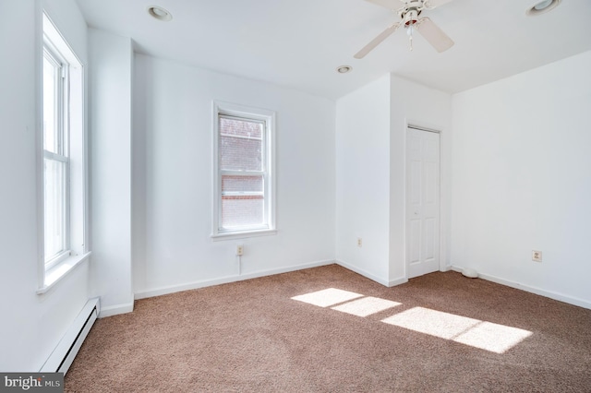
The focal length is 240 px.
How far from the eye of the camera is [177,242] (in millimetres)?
2809

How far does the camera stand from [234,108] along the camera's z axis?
10.1 ft

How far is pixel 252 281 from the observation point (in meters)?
3.13

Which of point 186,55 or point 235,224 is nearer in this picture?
point 186,55

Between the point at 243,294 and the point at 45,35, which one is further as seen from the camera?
the point at 243,294

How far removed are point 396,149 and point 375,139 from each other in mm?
308

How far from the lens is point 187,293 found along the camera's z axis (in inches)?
108

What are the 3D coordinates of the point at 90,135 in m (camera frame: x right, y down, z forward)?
(-1.85, -0.56, 2.22)

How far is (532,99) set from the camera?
9.37 ft

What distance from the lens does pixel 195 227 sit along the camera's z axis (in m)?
2.90

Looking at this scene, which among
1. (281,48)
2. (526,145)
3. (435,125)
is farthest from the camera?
(435,125)

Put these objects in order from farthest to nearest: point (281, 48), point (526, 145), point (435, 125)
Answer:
point (435, 125)
point (526, 145)
point (281, 48)

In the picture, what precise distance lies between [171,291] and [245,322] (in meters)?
1.11

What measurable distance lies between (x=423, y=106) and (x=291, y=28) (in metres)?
2.13

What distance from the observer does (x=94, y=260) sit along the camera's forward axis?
2.26 meters

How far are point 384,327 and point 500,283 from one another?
2.09 meters

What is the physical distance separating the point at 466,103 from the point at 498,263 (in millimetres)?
2198

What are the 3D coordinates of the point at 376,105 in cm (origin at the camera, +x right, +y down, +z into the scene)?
(105, -118, 318)

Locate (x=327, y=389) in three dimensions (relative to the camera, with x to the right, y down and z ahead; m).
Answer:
(0.19, 1.14, 1.45)

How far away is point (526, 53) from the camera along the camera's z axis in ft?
8.17

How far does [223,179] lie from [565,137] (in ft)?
12.7

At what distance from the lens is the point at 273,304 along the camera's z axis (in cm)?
253

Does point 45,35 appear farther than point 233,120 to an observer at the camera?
No
